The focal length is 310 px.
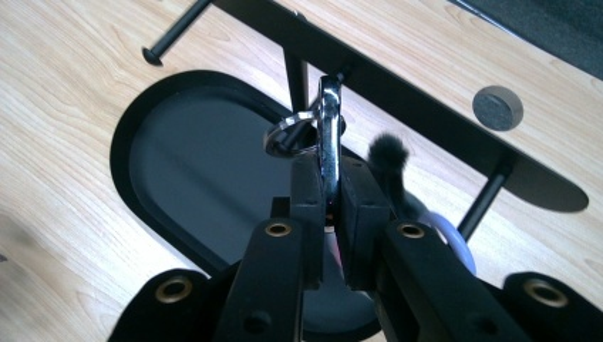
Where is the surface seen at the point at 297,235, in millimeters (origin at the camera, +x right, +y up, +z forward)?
(-1, -15, 71)

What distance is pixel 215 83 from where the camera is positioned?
313 mm

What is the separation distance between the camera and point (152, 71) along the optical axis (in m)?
0.326

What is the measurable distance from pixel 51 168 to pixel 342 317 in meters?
0.314

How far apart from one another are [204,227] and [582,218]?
34.8 centimetres

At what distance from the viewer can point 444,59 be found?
0.321 metres

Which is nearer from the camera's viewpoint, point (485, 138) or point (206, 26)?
point (485, 138)

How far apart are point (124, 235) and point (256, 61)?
216 millimetres

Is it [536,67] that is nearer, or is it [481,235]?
[481,235]

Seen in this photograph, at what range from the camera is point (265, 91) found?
12.51 inches

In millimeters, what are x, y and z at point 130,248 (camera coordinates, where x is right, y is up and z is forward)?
(-158, -71, 285)

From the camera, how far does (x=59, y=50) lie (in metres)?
0.334

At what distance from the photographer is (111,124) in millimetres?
314

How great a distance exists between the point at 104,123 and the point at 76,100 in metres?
0.043

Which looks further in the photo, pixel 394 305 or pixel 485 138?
pixel 485 138

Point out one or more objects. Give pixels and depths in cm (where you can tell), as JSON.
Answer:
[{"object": "black pompom", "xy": [387, 153]}, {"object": "bar", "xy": [406, 89]}, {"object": "key ring", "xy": [286, 134]}, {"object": "small grey disc", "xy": [498, 107], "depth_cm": 30.8}]

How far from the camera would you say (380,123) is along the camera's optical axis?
1.011 feet

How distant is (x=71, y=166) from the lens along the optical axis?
305 millimetres
